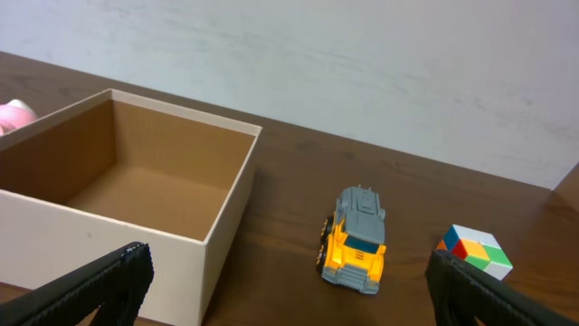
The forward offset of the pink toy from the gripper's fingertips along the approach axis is 26.5 centimeters.
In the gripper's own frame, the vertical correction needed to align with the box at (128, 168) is 9.6 centimeters down.
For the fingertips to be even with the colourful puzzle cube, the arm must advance 18.4 centimeters.
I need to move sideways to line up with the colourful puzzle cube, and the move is 20.2 centimeters right.
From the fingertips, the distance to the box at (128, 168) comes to 35.5 centimeters.
